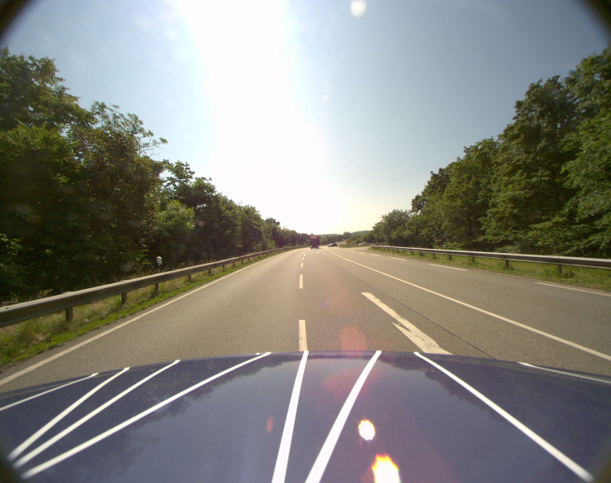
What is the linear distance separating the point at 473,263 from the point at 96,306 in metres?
14.9

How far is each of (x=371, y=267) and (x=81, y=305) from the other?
12129 mm

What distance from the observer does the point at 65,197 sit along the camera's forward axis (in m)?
8.03

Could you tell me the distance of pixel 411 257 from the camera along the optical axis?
59.0ft

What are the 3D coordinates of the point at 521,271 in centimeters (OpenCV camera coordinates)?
(967, 123, 967)

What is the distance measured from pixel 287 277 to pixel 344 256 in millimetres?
14407

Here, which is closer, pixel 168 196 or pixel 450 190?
pixel 168 196

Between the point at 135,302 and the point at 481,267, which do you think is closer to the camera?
the point at 135,302

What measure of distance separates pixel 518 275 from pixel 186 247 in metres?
19.4

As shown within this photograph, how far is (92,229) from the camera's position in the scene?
28.3ft

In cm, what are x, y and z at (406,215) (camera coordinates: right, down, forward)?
(2384, -667, 5143)

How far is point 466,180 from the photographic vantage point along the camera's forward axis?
28.3 meters

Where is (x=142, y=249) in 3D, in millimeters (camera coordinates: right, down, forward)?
(-10196, 329, 13310)

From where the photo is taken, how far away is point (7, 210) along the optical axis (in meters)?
7.52

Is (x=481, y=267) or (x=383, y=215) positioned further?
(x=383, y=215)

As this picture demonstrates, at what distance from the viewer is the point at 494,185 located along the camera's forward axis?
22532mm

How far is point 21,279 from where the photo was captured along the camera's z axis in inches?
217

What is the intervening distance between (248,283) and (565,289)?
10.6m

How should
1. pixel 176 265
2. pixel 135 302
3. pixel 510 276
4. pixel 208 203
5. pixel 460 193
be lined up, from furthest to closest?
1. pixel 460 193
2. pixel 208 203
3. pixel 176 265
4. pixel 510 276
5. pixel 135 302

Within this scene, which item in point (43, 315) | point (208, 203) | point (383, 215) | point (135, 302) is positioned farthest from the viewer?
point (383, 215)

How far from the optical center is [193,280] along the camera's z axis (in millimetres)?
9638

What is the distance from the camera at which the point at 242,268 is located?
549 inches

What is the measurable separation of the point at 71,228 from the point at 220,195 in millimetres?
15109
